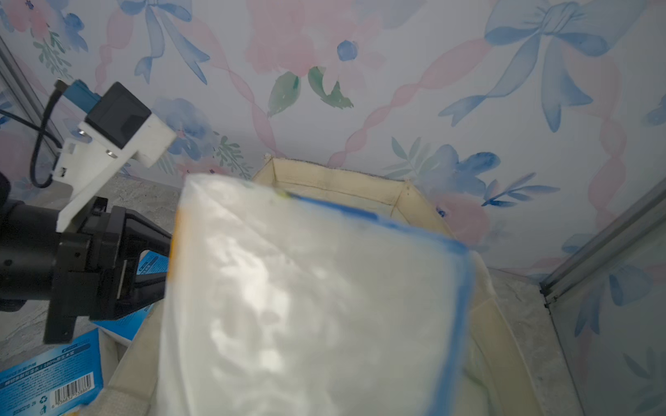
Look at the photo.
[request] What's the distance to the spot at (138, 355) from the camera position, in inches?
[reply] 6.7 inches
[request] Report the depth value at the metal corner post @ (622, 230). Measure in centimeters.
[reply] 51.1 centimeters
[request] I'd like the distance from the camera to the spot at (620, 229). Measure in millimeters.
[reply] 512 millimeters
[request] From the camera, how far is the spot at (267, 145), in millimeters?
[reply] 550 millimeters
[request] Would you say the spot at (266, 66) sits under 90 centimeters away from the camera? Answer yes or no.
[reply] yes
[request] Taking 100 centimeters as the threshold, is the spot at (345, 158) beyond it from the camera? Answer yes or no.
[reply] no
